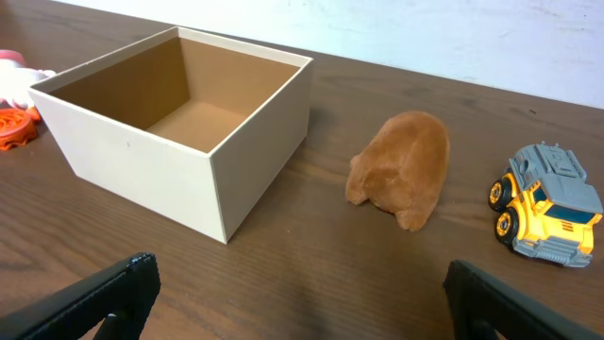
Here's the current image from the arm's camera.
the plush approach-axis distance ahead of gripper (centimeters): 16.7
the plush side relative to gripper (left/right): right
